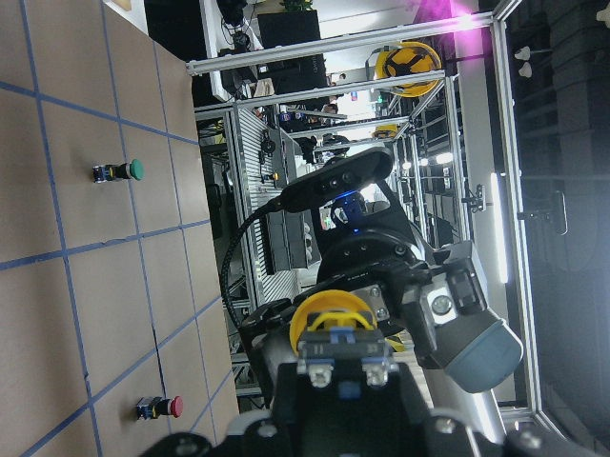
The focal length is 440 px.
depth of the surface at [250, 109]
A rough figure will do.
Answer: about 222 centimetres
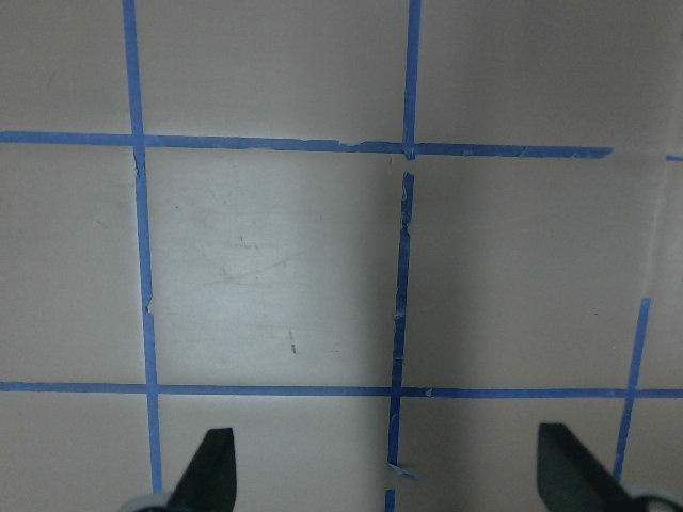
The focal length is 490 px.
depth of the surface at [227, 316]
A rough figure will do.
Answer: about 47 centimetres
